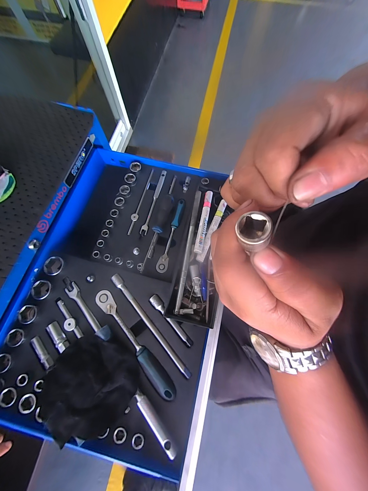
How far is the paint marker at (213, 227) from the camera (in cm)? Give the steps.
Opposite edges: (224, 200), (198, 261)
Physical size across the line of sight ≈ 13.4 cm
Apparent size = √((224 − 198)² + (261 − 200)²) = 66 px
Focal length ≈ 170 px
Depth = focal length × physical size / apparent size = 170 × 13.4 / 66 = 34.5 cm
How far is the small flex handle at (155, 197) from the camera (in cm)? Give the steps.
Opposite edges: (164, 170), (142, 236)
Physical size across the line of sight ≈ 17.8 cm
Apparent size = √((164 − 142)² + (236 − 170)²) = 70 px
Depth = focal length × physical size / apparent size = 170 × 17.8 / 70 = 43.2 cm
